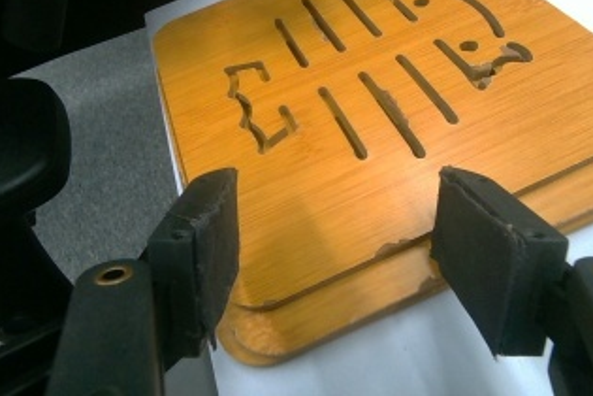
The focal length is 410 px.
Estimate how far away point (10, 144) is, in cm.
19.4
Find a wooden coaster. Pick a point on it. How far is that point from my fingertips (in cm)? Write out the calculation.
Where the fingertips would meet: pixel (333, 194), depth ≈ 11.2 cm
Wooden coaster: pixel (388, 78), depth ≈ 14.0 cm
Forward = object depth − fingertip depth = 14.0 − 11.2 = 2.8 cm
Right of the fingertips ≈ 2.1 cm
Down from the fingertips ≈ -3.8 cm
Distance = √(forward² + right² + down²) = √(2.8² + 2.1² + (-3.8)²) = 5.2 cm
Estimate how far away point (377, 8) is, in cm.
16.2
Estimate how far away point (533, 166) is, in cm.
11.1
